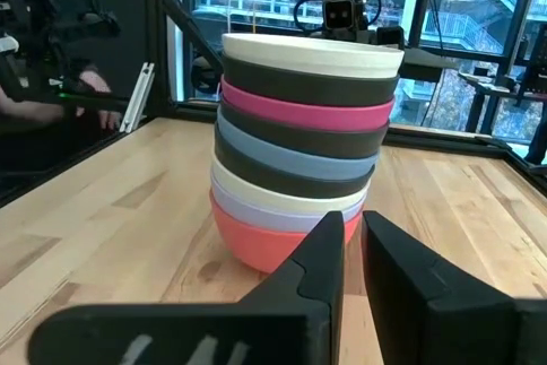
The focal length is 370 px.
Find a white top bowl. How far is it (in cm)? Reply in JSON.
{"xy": [315, 55], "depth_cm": 24.2}
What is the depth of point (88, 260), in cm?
34.5
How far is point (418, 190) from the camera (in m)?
0.582
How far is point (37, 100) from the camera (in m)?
0.765
